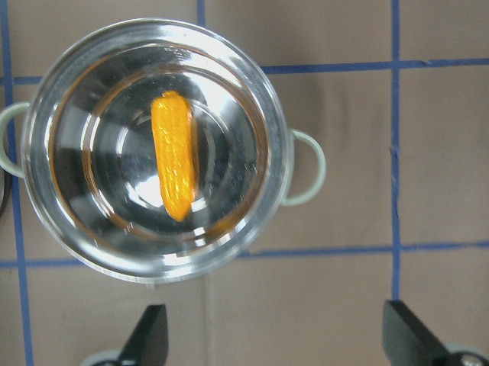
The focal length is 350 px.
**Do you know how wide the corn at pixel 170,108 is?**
3.6 cm

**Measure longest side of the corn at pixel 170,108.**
13.6 cm

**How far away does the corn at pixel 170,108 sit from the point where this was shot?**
36.0 cm

